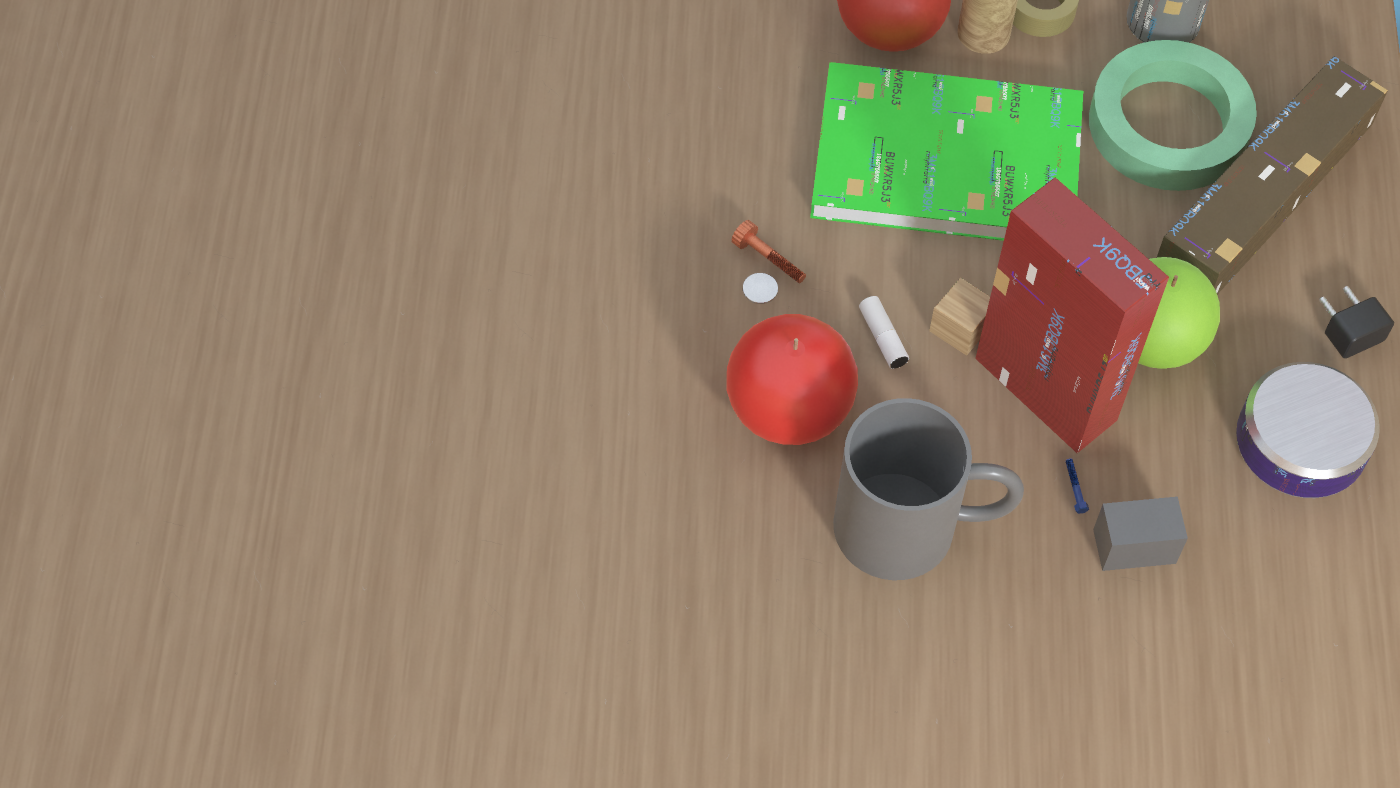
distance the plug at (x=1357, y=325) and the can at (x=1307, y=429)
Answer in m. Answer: 0.10
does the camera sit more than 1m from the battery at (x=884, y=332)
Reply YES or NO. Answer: YES
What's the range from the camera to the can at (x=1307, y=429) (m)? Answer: 1.46
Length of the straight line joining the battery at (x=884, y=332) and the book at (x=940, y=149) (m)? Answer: 0.15
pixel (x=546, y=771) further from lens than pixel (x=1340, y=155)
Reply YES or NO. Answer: NO
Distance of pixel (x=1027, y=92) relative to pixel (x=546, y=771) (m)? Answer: 0.59
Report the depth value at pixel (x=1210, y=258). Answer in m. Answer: 1.52
